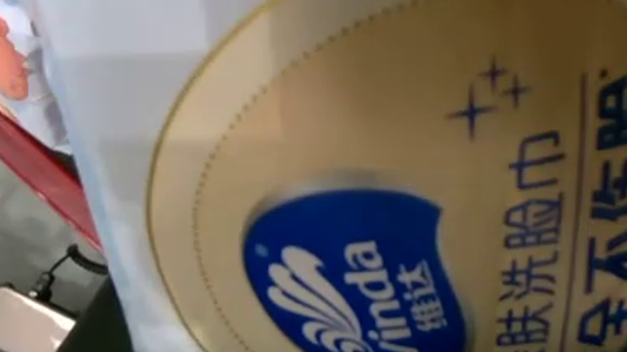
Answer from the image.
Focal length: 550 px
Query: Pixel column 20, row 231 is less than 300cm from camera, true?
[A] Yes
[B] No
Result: [A] Yes
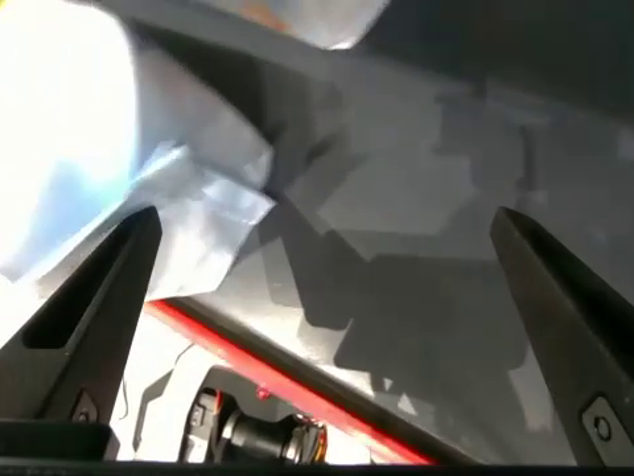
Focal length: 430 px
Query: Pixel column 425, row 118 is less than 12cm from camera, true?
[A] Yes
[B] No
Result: [B] No
